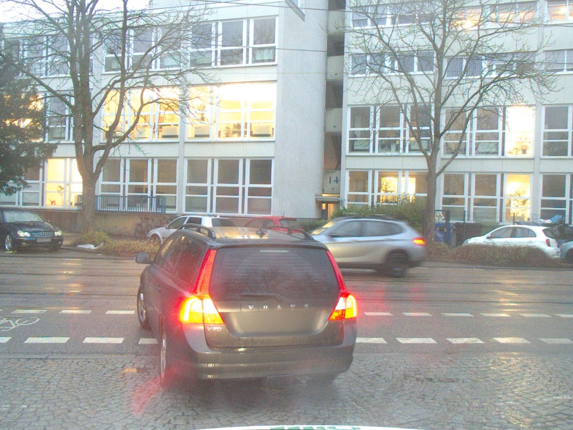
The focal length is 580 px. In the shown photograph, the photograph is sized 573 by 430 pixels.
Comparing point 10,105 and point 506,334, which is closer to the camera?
point 506,334

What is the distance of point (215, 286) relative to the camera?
16.2 feet

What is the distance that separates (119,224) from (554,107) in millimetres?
25515

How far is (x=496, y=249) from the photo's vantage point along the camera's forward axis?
21666 millimetres

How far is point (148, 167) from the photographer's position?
37525 millimetres

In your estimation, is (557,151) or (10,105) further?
(557,151)

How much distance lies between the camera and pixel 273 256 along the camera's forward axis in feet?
16.6

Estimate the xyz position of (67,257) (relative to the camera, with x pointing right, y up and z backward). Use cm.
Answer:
(-711, -129, -1873)

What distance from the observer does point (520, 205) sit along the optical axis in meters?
33.6

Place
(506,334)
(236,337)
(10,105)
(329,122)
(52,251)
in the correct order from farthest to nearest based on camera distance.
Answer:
(329,122) → (10,105) → (52,251) → (506,334) → (236,337)

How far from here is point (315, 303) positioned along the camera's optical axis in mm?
5095

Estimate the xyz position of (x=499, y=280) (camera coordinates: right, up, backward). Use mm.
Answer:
(5571, -1635, -15177)

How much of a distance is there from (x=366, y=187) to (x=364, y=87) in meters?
7.04

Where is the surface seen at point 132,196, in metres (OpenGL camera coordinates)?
(-9.44, 1.07, -35.49)

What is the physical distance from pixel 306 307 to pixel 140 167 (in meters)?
33.3

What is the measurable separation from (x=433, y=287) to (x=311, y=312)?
8.92 metres

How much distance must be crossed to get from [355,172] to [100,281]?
87.8 ft

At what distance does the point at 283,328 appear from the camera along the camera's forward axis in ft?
16.3

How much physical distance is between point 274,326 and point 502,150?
3201 centimetres

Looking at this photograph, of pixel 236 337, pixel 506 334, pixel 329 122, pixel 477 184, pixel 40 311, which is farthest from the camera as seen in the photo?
pixel 477 184

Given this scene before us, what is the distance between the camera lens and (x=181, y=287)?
15.9ft

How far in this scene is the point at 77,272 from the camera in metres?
14.1

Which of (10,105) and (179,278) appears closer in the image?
(179,278)
